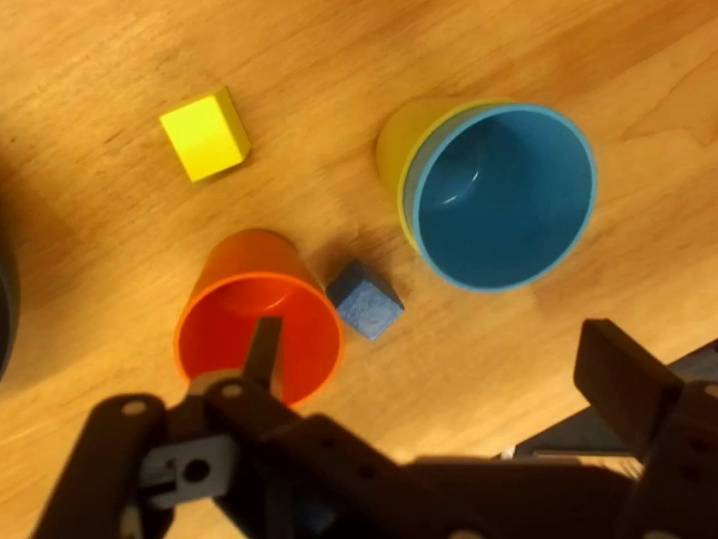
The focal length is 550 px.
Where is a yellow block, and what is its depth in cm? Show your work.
Pixel: (206, 134)
Edge pixels: (191, 100), (221, 171)
Size in the image = sqrt((221 - 191)**2 + (171 - 100)**2) = 77 px
Actual size ~ 3.5 cm
Distance from the camera = focal length * actual size / size in the image = 550 * 3.5 / 77 = 25.0 cm
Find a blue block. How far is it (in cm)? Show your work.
Pixel: (366, 300)
Edge pixels: (338, 275), (389, 326)
Size in the image = sqrt((389 - 338)**2 + (326 - 275)**2) = 72 px
Actual size ~ 4.3 cm
Distance from the camera = focal length * actual size / size in the image = 550 * 4.3 / 72 = 32.8 cm
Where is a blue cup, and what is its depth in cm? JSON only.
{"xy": [505, 198], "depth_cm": 27.3}
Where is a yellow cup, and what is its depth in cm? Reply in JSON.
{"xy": [402, 150], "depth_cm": 24.1}
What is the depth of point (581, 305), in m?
0.373
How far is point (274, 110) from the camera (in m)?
0.289
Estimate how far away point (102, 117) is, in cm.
27.8
